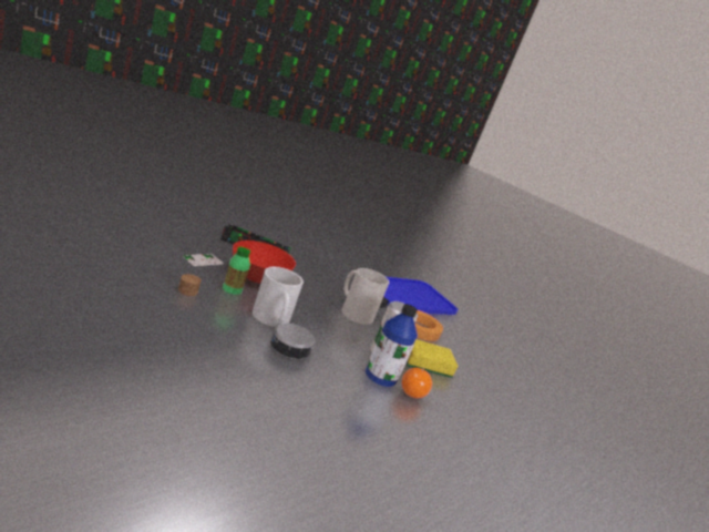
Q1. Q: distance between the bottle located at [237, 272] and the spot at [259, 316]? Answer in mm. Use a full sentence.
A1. Taking depth into account, the bottle located at [237, 272] and the spot at [259, 316] are 122 millimeters apart.

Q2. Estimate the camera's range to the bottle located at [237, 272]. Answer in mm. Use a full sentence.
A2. The bottle located at [237, 272] appears at a camera distance of 1148 millimeters.

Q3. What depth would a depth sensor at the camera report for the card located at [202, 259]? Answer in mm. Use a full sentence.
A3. Measured from the camera, the card located at [202, 259] is 1272 millimeters away.

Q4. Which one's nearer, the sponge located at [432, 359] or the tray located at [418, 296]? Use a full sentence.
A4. Of the two, the sponge located at [432, 359] and the tray located at [418, 296], the one nearest the camera is the sponge.

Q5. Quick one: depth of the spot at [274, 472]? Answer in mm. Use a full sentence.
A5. The camera sees the spot at [274, 472] at a depth of 729 millimeters.

